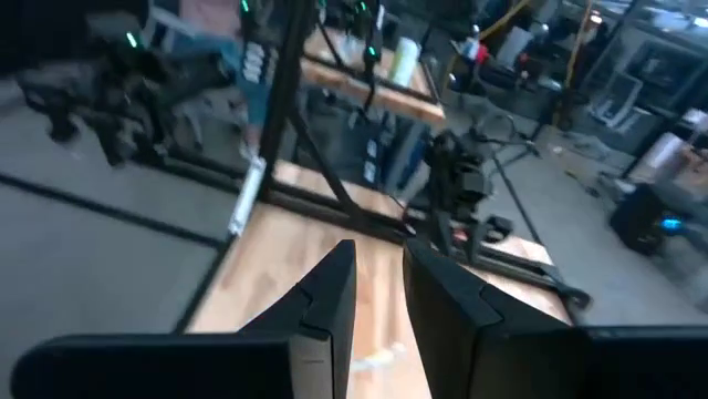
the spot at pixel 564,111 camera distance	4699 mm
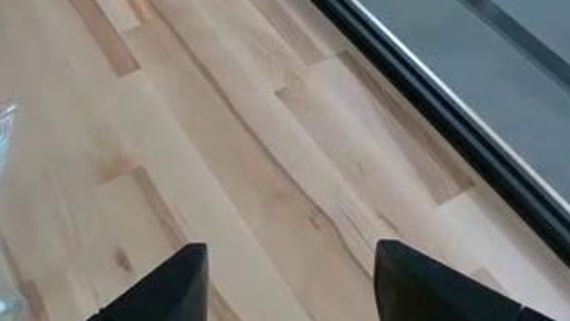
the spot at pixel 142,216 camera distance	406 mm
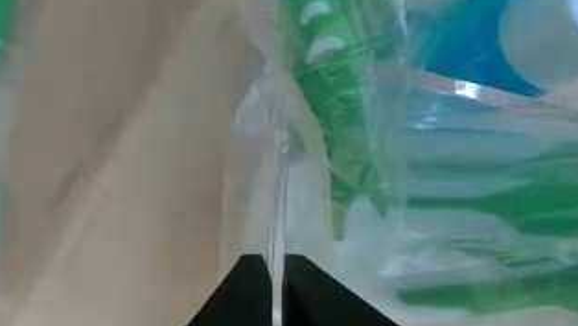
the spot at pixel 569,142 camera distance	212 mm
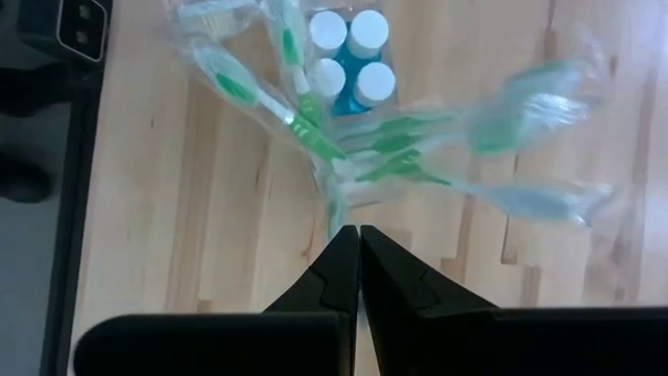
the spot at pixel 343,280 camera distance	71 mm
